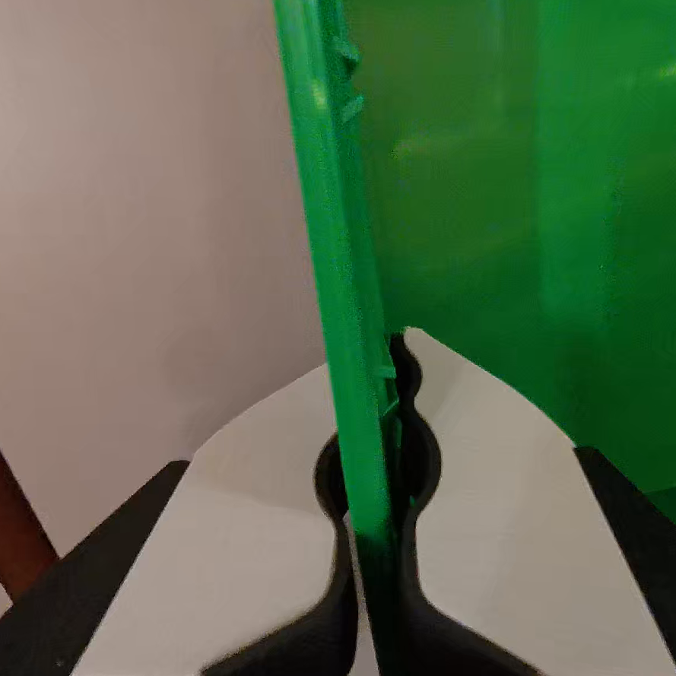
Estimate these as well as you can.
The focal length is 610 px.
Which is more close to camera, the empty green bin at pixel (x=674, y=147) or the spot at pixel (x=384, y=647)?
the spot at pixel (x=384, y=647)

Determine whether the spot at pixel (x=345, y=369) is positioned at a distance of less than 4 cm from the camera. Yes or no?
no

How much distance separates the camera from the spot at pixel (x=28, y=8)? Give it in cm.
15.9 cm

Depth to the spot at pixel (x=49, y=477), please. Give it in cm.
19.0 cm

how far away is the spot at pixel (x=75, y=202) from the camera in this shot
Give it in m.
0.170 m

